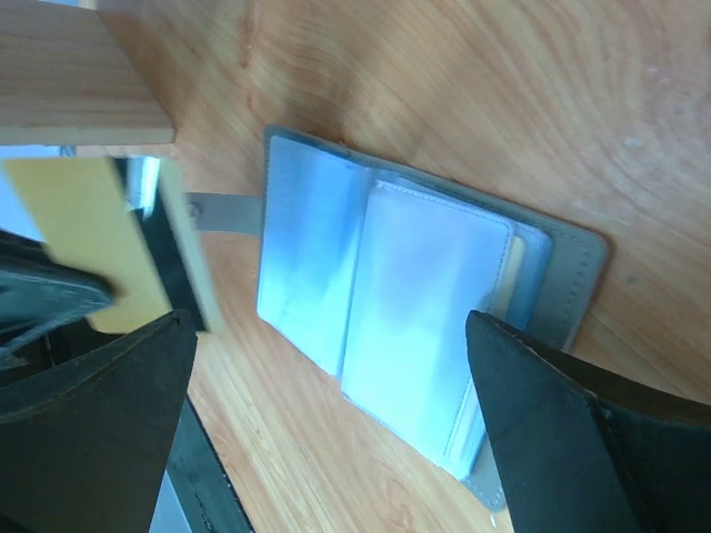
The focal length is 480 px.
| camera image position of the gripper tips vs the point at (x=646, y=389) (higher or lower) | Higher. |
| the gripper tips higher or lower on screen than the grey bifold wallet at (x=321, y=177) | Lower. |
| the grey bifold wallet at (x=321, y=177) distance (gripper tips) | 7 cm. |
